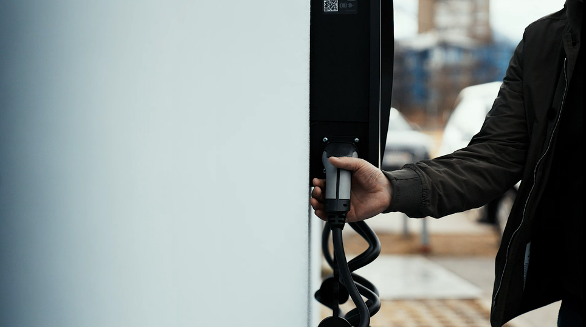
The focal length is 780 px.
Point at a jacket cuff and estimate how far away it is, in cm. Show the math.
Location: (405, 191)
Edges: (402, 169), (410, 216)
Apparent size = √((410 − 402)² + (216 − 169)²) = 48 px
Physical size ≈ 7.1 cm
Depth = focal length × physical size / apparent size = 780 × 7.1 / 48 = 115.4 cm
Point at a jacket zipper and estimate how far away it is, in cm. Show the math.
Location: (534, 182)
Edges: (492, 306), (565, 58)
Apparent size = √((565 − 492)² + (306 − 58)²) = 259 px
Physical size ≈ 41.7 cm
Depth = focal length × physical size / apparent size = 780 × 41.7 / 259 = 125.6 cm
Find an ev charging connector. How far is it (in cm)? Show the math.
Location: (337, 182)
Edges: (336, 226), (338, 142)
Apparent size = √((338 − 336)² + (226 − 142)²) = 84 px
Physical size ≈ 10.5 cm
Depth = focal length × physical size / apparent size = 780 × 10.5 / 84 = 97.5 cm
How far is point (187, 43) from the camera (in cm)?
93.5
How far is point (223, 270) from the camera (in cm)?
94.9
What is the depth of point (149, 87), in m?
0.94
